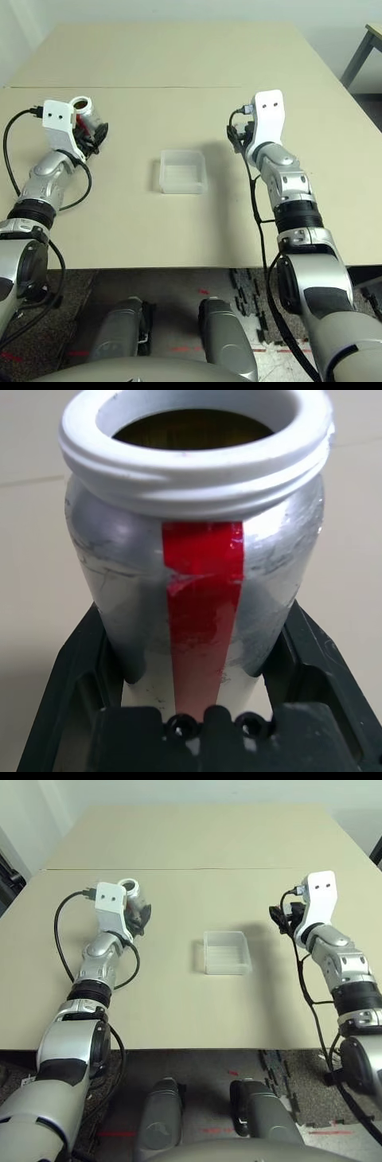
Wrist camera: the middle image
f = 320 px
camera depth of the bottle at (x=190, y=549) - 5.3 centimeters
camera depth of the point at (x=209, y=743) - 5.7 centimeters
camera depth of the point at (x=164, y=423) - 7.1 centimeters
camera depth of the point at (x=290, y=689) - 8.3 centimeters
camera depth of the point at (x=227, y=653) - 7.3 centimeters
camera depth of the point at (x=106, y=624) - 7.8 centimeters
